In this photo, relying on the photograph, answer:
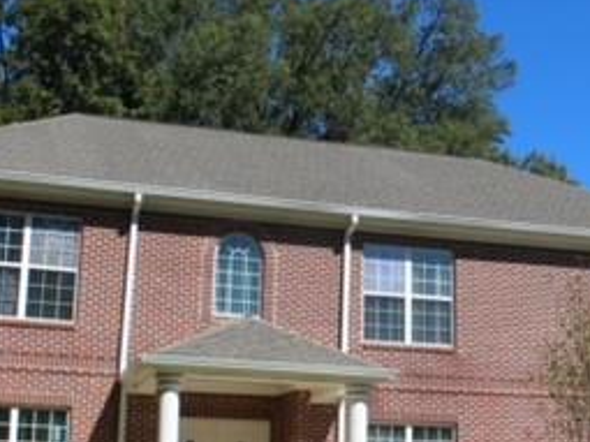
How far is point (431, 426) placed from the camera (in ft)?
72.0

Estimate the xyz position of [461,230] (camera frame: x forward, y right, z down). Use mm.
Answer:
(22534, 2994, 165)

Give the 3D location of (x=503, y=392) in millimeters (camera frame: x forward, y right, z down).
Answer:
(22436, 3742, 3080)

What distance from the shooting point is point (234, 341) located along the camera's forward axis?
19985 millimetres

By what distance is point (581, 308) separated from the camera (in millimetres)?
20677

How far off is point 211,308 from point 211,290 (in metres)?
0.31

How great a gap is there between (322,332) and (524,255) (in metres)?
4.19

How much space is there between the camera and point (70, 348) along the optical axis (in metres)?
20.5

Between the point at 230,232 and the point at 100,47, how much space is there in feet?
63.5

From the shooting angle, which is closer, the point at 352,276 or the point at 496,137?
the point at 352,276

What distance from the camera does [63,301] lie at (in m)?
20.7

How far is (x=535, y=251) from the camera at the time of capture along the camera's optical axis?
2314cm

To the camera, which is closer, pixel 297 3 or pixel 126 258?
pixel 126 258

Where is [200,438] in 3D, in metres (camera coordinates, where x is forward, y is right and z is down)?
(21.50, -1.60, 3.68)

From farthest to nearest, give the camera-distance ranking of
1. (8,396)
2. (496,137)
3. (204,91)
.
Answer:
(496,137) → (204,91) → (8,396)

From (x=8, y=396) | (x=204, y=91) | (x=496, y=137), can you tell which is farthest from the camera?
(x=496, y=137)

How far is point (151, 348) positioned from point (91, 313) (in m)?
1.11

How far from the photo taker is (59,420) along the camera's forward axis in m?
20.3

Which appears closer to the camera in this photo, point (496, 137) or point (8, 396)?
point (8, 396)

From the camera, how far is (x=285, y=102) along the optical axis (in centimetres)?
4177

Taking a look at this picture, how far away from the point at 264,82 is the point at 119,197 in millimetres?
18711

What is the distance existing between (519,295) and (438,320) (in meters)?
1.68

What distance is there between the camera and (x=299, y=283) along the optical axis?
2180cm
